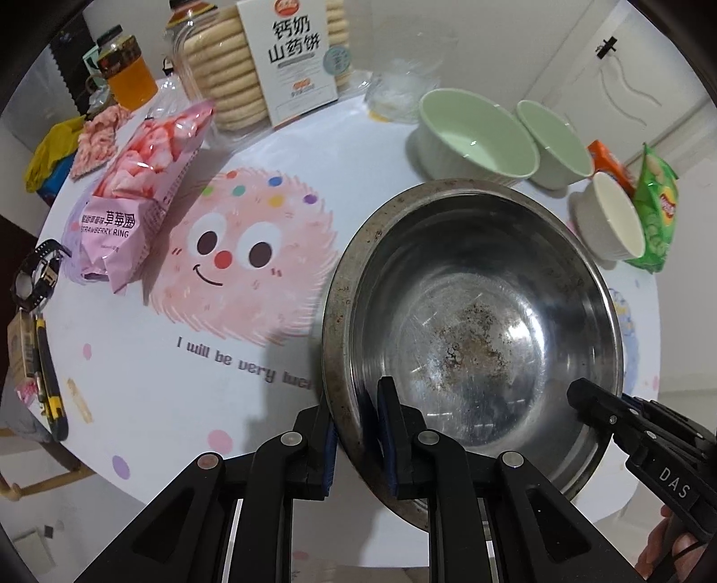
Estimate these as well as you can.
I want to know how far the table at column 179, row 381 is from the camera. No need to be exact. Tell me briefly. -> The camera is 177 millimetres from the table at column 179, row 381.
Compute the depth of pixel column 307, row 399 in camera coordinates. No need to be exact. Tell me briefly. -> 187 millimetres, roughly.
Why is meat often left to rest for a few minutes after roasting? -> Resting lets the juices settle back through the meat, so less runs out when it is cut.
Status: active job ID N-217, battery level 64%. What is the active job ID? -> The active job ID is N-217.
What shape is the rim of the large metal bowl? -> The rim of the large metal bowl is round.
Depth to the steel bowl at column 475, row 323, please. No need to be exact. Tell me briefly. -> The depth is 166 millimetres.
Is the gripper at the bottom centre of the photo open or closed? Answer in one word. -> Open
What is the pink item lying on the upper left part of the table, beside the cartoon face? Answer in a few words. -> A pink snack bag
